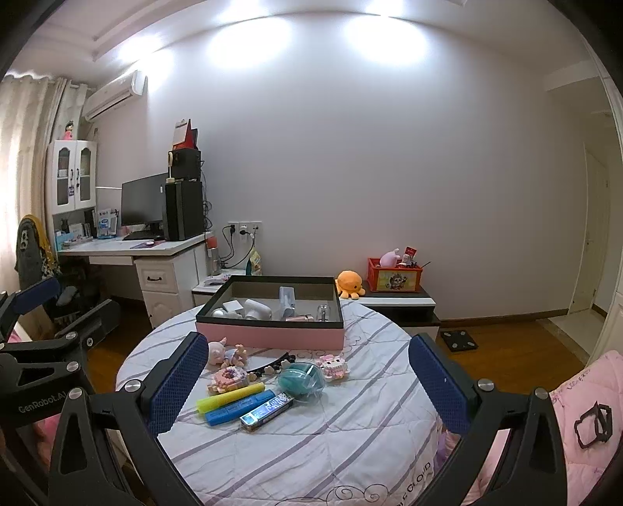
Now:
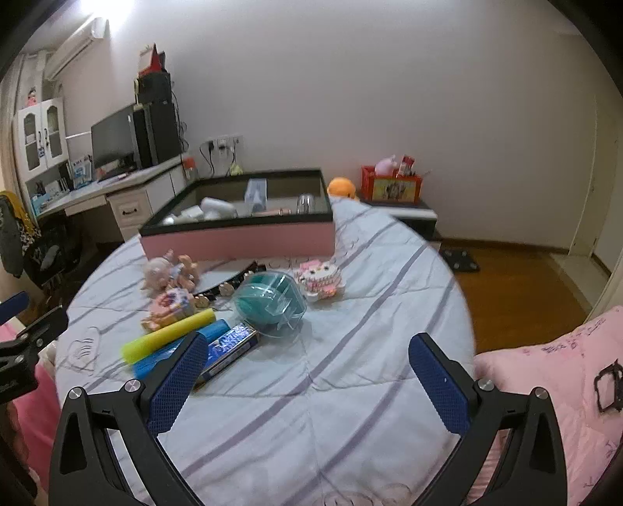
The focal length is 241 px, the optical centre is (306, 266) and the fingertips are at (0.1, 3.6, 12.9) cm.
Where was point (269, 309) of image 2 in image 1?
[304, 385]
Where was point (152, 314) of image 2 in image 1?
[218, 382]
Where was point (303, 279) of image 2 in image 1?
[323, 367]
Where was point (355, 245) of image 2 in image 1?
[358, 342]
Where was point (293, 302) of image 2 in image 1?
[318, 382]
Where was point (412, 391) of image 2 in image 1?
[389, 433]
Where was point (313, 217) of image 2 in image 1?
[329, 325]
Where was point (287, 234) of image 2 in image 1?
[310, 335]
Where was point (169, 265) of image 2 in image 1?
[223, 348]
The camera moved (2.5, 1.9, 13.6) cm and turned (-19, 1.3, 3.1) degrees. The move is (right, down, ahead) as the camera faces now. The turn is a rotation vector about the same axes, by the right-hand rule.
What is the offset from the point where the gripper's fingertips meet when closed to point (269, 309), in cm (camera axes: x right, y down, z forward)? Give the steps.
Match in image 1: (304, 385)
Lens distortion: small
With the camera's turn undone = (304, 385) rotated by (19, -1.3, -3.1) degrees = (303, 297)
Parallax in x = 303 - 269 = 34 px
Pixels from centre = 303 - 306 = -3 px
Depth = (focal length · move right - pixels from centre · move ahead) / parallax = (241 · 2.5 - (-3) · 13.6) / 34 = (602.5 - (-40.8)) / 34 = 643.3 / 34 = 18.9 cm
Right of the camera = (x - centre x) · depth / focal length = (269 - 306) · 18.9 / 241 = -2.9 cm
Down from the camera = (y - centre y) · depth / focal length = (309 - 266) · 18.9 / 241 = 3.4 cm
Offset = (right, down, depth) - fingertips = (-2.9, 3.4, 18.9) - (0.1, 3.6, 12.9) = (-3.0, -0.2, 6.0) cm
Would the fingertips close on that exact spot? no
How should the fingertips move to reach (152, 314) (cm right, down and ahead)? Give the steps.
Match in image 1: (218, 382)
Lens distortion: too large to triangulate
Depth by eye ≈ 19.5 cm
Right of the camera ≈ -15.0 cm
Down from the camera ≈ 4.6 cm
Offset = (right, down, depth) - fingertips = (-15.0, 4.6, 19.5) - (0.1, 3.6, 12.9) = (-15.1, 1.0, 6.6) cm
Would the fingertips close on that exact spot? no
